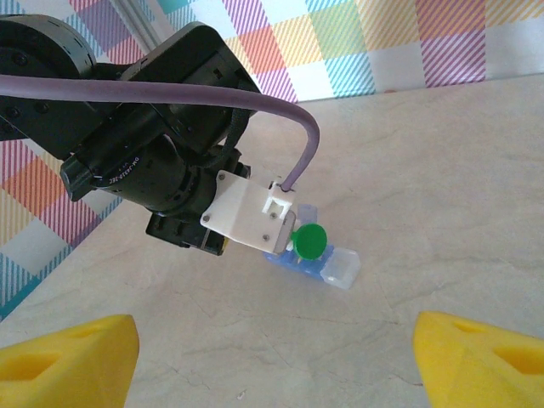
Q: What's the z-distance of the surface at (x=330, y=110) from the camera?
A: 64.7cm
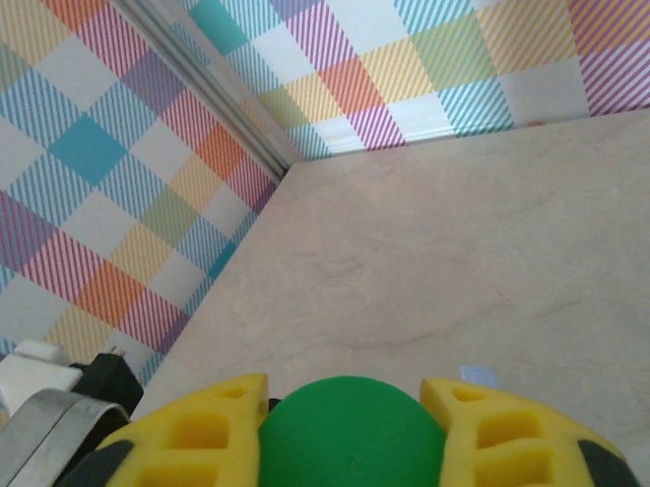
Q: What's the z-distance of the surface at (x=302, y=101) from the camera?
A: 71.7cm
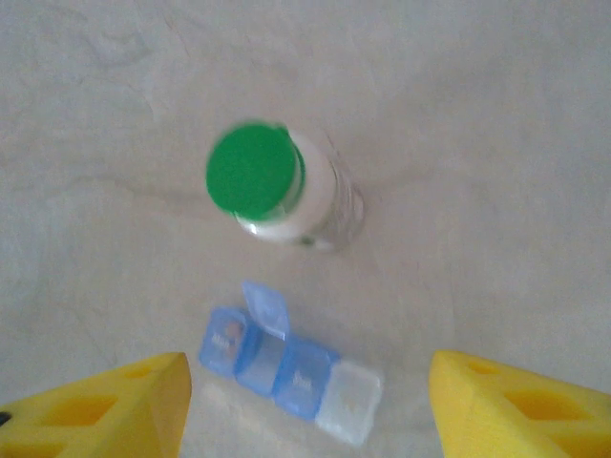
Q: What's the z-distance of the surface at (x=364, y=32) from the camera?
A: 25.1cm
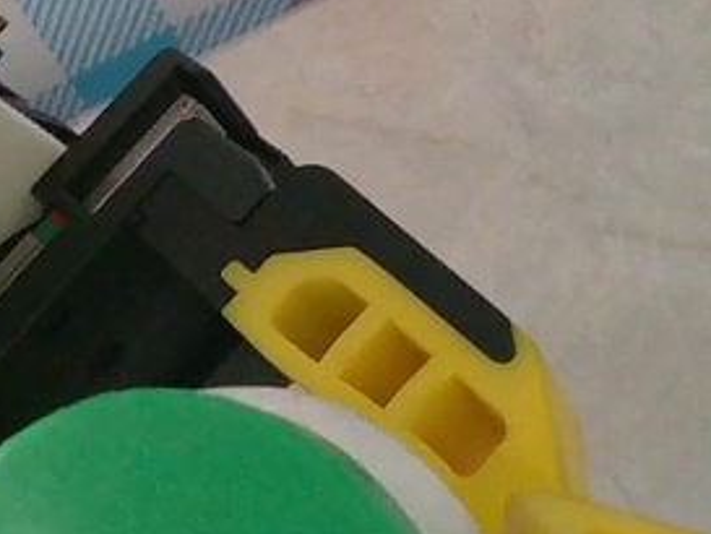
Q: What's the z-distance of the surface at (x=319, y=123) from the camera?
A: 60.4cm
